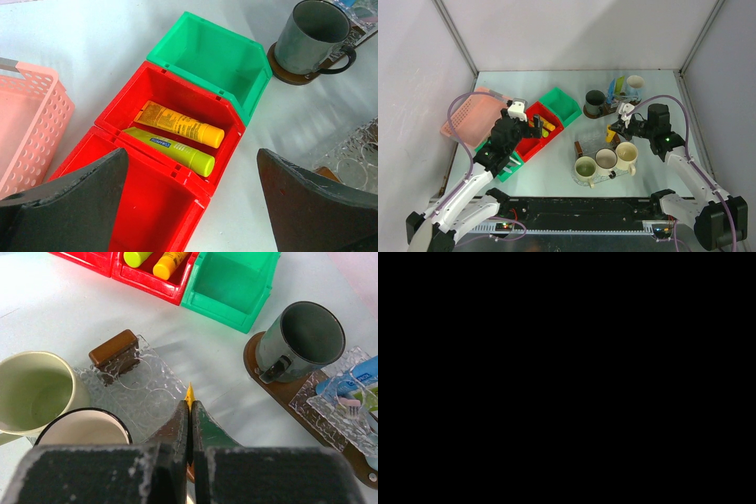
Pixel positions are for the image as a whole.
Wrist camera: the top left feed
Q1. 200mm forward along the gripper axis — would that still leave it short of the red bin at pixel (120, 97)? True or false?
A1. False

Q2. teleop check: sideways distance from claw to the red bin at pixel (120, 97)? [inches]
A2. Left 3.9in

